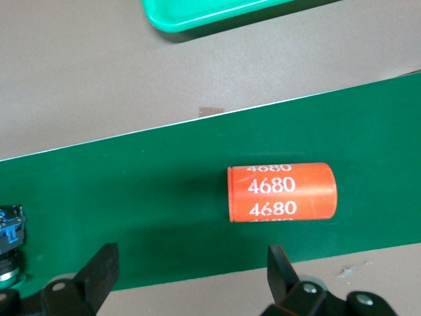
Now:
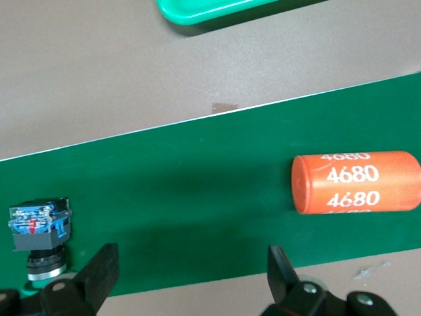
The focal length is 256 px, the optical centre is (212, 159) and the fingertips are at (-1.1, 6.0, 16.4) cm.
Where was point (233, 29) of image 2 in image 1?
[219, 36]
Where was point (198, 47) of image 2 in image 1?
[185, 53]
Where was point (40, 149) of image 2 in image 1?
[34, 151]
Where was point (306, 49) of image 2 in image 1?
[289, 55]
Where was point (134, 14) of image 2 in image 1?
[124, 21]
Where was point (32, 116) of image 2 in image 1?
[26, 119]
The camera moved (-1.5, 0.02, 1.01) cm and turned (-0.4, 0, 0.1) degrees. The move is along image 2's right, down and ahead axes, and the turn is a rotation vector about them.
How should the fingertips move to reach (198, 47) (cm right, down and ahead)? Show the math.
Match in image 1: (185, 53)
Lens distortion: small
Without the rotation = (185, 53) rotated by (0.4, 0, -0.1) degrees = (185, 51)
Parallax in x = 185 - 198 = -13 px
Pixels from centre = 185 - 212 = -27 px
Depth = (focal length * move right - pixels from centre * move ahead) / parallax = (256 * (-1.5) - (-27) * 1.01) / (-13) = (-384 - (-27.27)) / (-13) = -356.73 / (-13) = 27.4 cm
Right of the camera = (x - centre x) * depth / focal length = (198 - 212) * 27.4 / 256 = -1.5 cm
Down from the camera = (y - centre y) * depth / focal length = (47 - 159) * 27.4 / 256 = -12.0 cm
From the fingertips = (right, down, depth) - fingertips = (-1.5, -12.0, 27.4) - (-1.1, 6.0, 16.4) = (-0.4, -18.0, 11.0) cm
If I closed now, would that point be between the fingertips? no
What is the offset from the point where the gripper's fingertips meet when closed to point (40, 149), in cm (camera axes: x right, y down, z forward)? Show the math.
Match in image 1: (34, 151)
Lens distortion: small
Without the rotation = (34, 151) rotated by (0.4, 0, -0.1) degrees = (34, 150)
Parallax in x = 34 - 40 = -6 px, too small to triangulate
Estimated depth ~ 30.1 cm
Right of the camera ~ -20.5 cm
Down from the camera ~ -1.1 cm
From the fingertips = (right, down, depth) - fingertips = (-20.5, -1.1, 30.1) - (-1.1, 6.0, 16.4) = (-19.4, -7.1, 13.7) cm
If I closed now, would that point be between the fingertips? no
